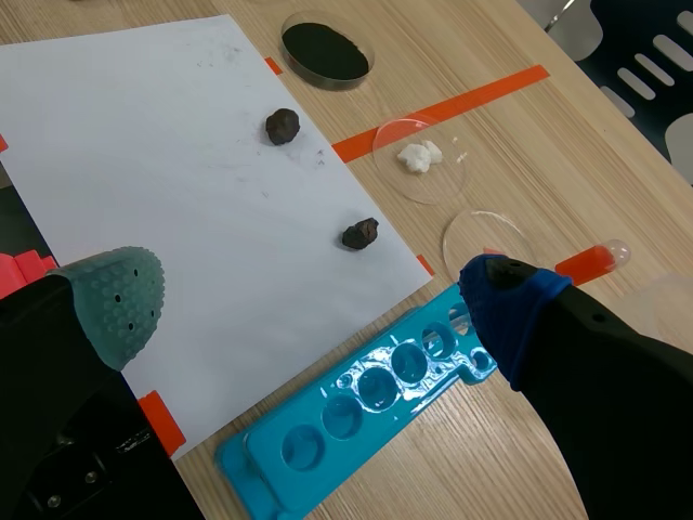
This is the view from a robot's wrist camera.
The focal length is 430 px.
Q1. What's the extra depth of the spot at pixel (582, 140) beyond the spot at pixel (7, 283) in inches?
A1. 10.1

Q2. Quick one: the spot at pixel (574, 363) or the spot at pixel (584, 81), which is farther out from the camera?
A2. spot at pixel (584, 81)

Q3. closer to camera: the spot at pixel (147, 20) or the spot at pixel (641, 373)?
A3. spot at pixel (641, 373)

